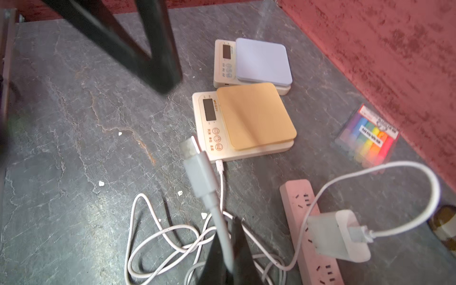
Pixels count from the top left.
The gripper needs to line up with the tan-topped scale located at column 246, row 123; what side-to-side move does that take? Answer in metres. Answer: 0.035 m to the right
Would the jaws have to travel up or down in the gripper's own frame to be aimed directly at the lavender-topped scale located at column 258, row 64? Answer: up
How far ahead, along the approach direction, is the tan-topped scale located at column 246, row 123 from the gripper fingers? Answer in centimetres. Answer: 20.1 cm
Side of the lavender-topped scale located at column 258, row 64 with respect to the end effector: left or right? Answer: right
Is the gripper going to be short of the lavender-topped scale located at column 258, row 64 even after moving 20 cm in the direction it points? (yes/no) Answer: yes
